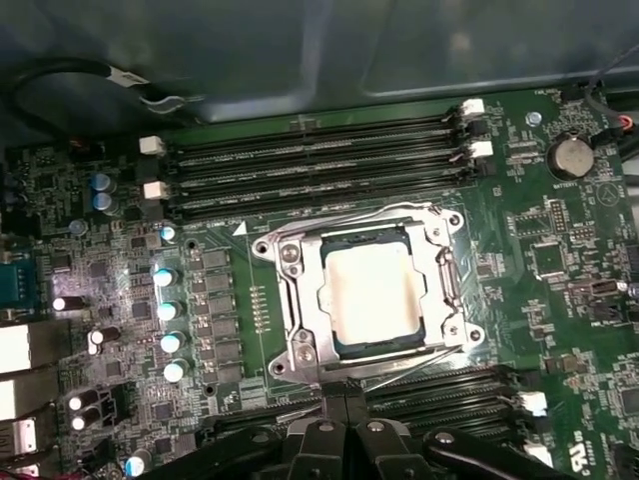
I'd like to know the distance between the cpu at pixel x=374, y=290 and point x=368, y=144. (in millimeters)
70 mm
I'd like to know the distance between point x=363, y=199 and point x=593, y=196. (in millimeters)
120 mm
I'd like to know the distance between point x=314, y=38 and point x=134, y=172. (in millimeters)
103 mm
I'd like to know the distance between point x=212, y=216 and point x=281, y=459. (in millimeters)
113 mm
Do you think point x=212, y=216 or point x=281, y=459 is closer to the camera?
point x=281, y=459
